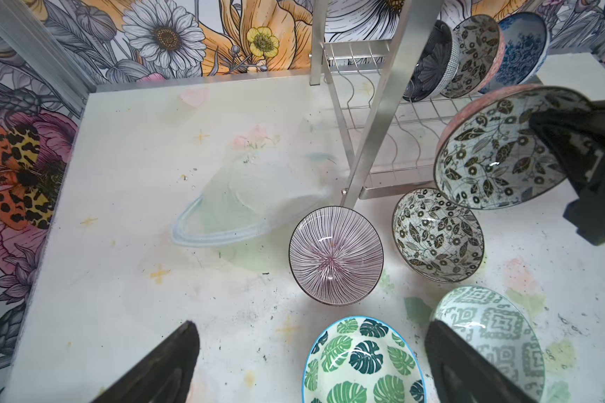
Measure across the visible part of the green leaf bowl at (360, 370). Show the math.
True size: about 11.8 cm
Opposite edges: (304, 368), (419, 368)
Size in the image = 419 - 304 = 115 px
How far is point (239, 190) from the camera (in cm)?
37.3
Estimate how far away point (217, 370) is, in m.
0.28
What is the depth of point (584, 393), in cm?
28.6
